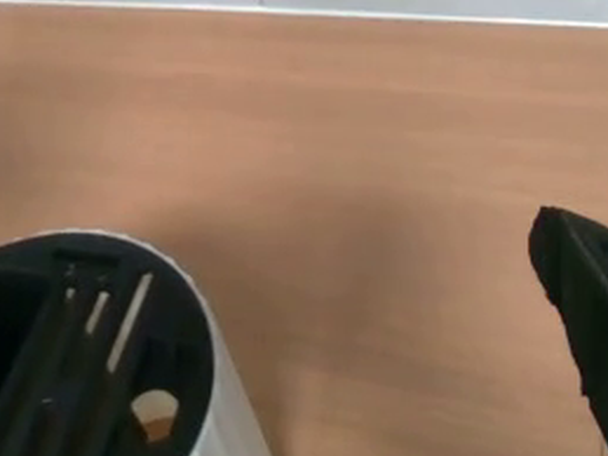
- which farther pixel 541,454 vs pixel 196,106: pixel 196,106
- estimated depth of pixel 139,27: 31 in
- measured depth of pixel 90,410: 11 in
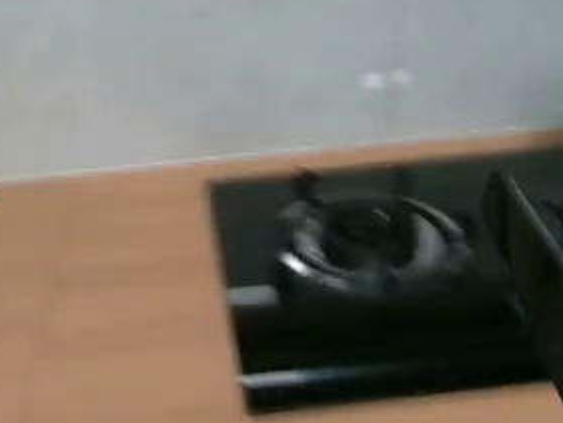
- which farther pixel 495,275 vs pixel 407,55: pixel 407,55
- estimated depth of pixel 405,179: 37 in
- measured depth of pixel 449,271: 30 in
